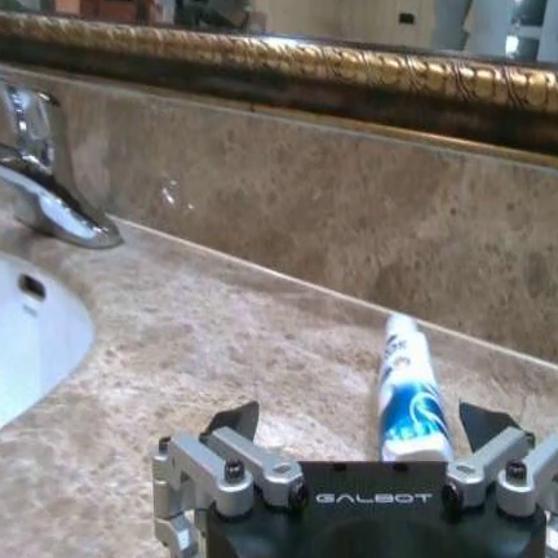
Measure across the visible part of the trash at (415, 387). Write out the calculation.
Physical size ≈ 3.4 cm
Edge pixels: (378, 389), (437, 386)
Apparent size = √((437 - 378)² + (389 - 386)²) = 59 px
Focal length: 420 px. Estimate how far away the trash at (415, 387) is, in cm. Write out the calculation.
Depth = focal length × physical size / apparent size = 420 × 3.4 / 59 = 24.2 cm
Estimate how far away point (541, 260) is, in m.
0.349
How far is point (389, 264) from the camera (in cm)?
40.2
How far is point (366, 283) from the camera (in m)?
0.415
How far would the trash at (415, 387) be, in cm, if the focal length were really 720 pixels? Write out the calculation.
Depth = focal length × physical size / apparent size = 720 × 3.4 / 59 = 41.5 cm
